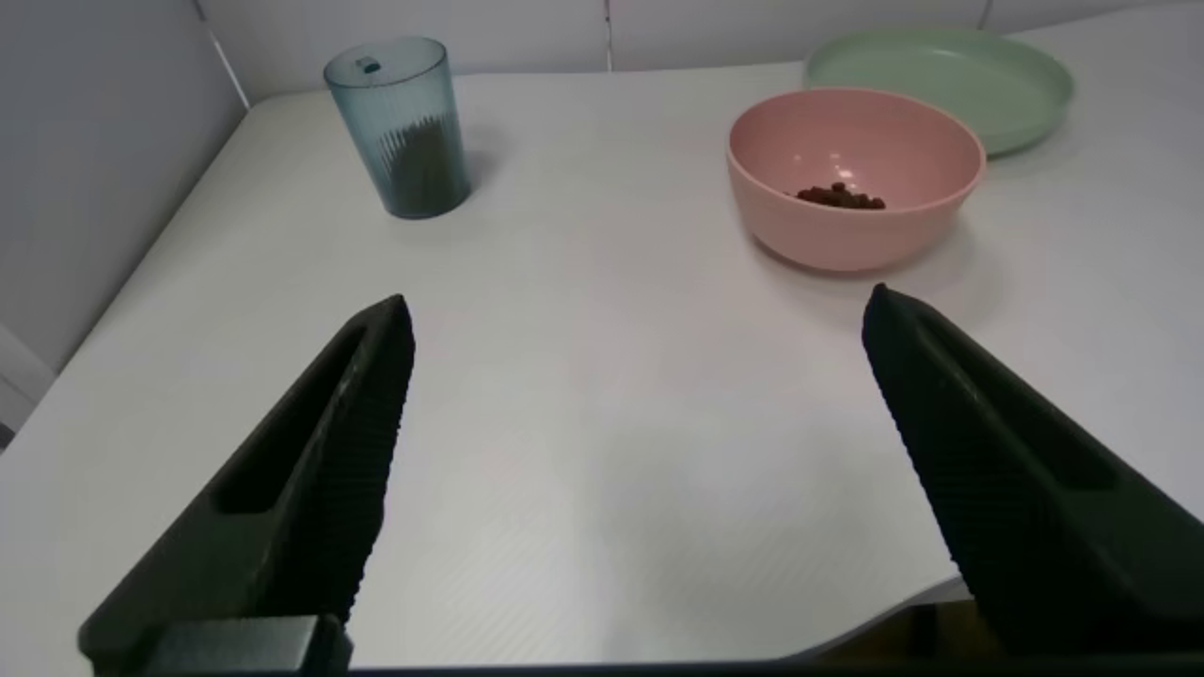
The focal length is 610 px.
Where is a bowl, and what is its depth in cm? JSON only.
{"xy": [856, 173], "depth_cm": 43.0}
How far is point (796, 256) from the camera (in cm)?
37.3
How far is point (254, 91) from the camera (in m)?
0.668
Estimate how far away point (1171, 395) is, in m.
0.311
